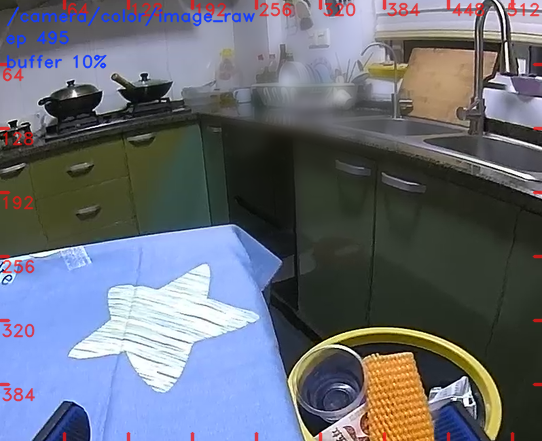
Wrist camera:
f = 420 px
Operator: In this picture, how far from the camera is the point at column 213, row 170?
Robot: approximately 6.5 feet
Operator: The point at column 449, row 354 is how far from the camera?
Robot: approximately 1.4 feet
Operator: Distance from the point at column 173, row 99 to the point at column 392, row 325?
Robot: approximately 6.3 feet
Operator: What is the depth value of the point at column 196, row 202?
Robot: approximately 7.0 feet
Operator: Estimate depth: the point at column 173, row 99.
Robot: approximately 7.9 feet
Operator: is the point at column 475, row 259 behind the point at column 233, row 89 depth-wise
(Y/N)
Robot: N
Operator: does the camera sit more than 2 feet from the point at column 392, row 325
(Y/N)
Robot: Y
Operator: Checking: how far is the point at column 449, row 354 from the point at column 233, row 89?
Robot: approximately 7.7 feet
